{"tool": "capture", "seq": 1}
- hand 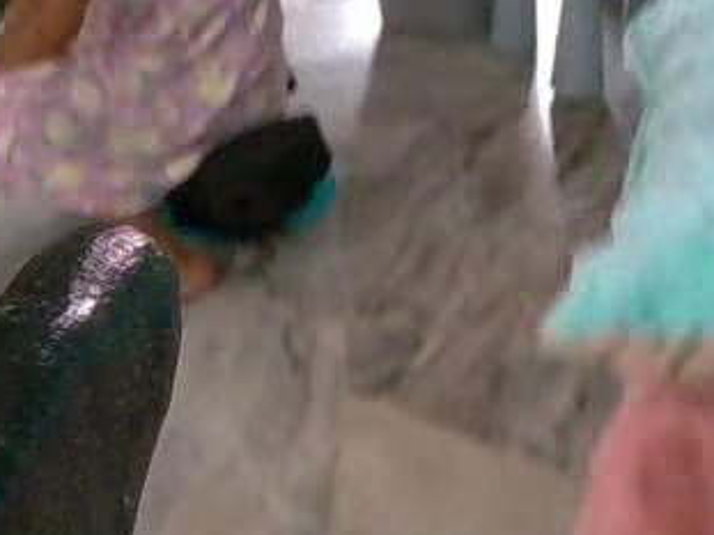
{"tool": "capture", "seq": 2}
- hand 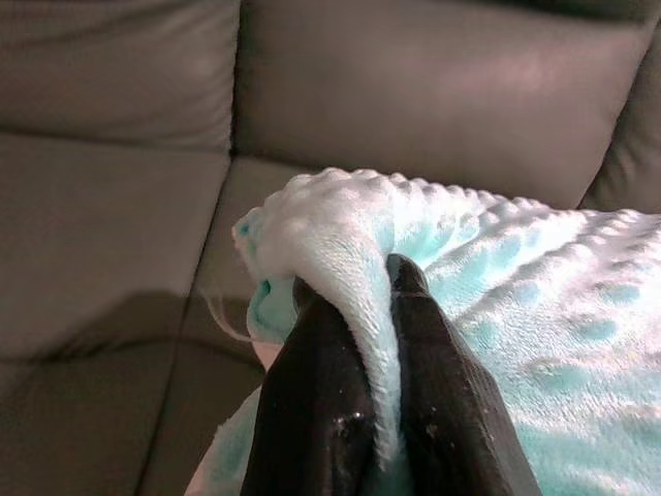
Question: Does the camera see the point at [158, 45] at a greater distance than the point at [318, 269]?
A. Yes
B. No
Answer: A. Yes

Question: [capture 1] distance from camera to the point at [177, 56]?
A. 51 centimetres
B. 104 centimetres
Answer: B. 104 centimetres

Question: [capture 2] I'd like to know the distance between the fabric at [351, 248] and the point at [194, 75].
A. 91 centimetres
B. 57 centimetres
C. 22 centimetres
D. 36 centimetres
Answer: B. 57 centimetres

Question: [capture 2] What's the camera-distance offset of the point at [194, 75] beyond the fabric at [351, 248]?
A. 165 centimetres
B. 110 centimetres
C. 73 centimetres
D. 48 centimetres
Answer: D. 48 centimetres

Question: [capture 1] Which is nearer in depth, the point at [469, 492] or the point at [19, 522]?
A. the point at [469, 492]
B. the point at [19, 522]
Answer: B. the point at [19, 522]

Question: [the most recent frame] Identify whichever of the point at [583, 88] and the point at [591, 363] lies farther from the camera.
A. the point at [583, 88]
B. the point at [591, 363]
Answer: A. the point at [583, 88]

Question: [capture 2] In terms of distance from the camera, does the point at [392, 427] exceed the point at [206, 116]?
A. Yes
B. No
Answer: B. No

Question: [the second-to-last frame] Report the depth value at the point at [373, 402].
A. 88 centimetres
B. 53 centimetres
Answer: A. 88 centimetres

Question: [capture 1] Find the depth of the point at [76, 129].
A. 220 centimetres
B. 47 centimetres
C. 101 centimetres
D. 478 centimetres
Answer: C. 101 centimetres

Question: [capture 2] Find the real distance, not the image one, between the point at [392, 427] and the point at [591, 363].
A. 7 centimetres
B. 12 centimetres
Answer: A. 7 centimetres

